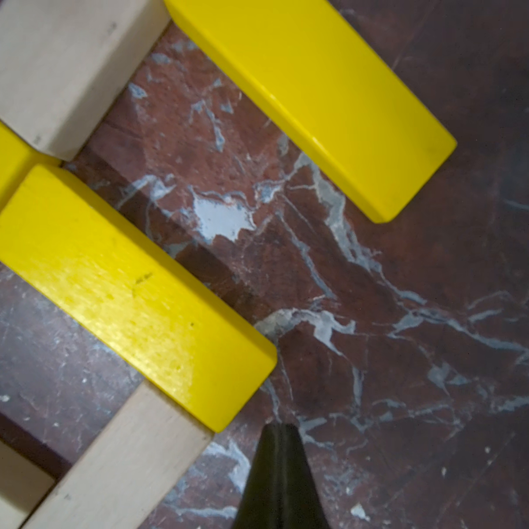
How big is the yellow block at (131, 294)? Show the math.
Real size ≈ 9.0 cm
Opposite edges: (12, 198), (253, 392)
Size in the image = √((253 - 12)² + (392 - 198)²) = 309 px
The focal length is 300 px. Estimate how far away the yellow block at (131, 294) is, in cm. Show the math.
Depth = focal length × real size / size in the image = 300 × 9.0 / 309 = 8.7 cm
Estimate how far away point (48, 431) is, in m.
0.110
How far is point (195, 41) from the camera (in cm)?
9.3
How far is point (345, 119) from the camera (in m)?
0.086
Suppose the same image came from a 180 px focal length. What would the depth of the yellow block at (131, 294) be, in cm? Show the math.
Depth = focal length × real size / size in the image = 180 × 9.0 / 309 = 5.2 cm
